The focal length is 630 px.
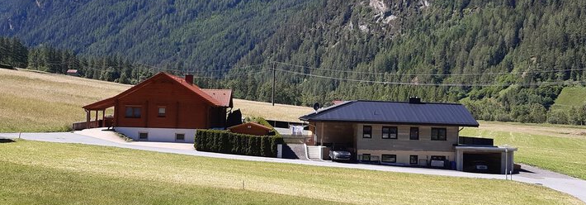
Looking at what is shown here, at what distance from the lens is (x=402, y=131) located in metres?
64.7

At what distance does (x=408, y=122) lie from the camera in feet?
210

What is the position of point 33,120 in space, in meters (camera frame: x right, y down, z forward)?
(-30.62, 2.09, 77.72)

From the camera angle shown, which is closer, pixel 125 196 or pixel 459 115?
pixel 125 196

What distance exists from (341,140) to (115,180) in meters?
34.7

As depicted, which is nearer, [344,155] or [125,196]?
[125,196]

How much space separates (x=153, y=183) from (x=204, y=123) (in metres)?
40.6

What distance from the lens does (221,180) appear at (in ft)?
135

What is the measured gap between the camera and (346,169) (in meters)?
53.9

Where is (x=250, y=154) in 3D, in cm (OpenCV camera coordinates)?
(-420, 525, 6378)

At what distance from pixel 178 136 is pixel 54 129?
45.3 ft

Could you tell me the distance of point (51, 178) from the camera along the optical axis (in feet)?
116

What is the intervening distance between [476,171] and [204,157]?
2715cm

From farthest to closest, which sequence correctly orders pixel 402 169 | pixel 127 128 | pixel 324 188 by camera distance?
1. pixel 127 128
2. pixel 402 169
3. pixel 324 188

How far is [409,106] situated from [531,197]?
94.9 ft

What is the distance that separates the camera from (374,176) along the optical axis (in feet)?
165

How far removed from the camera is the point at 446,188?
44.1 metres

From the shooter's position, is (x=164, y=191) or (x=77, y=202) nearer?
(x=77, y=202)

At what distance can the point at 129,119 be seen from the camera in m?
77.3

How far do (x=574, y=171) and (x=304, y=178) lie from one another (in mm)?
29637

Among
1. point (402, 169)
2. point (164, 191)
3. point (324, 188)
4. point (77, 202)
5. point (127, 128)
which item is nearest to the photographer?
point (77, 202)

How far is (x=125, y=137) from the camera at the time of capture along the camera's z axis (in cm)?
7260

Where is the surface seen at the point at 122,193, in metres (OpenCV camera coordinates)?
(-8.37, 4.47, 32.06)
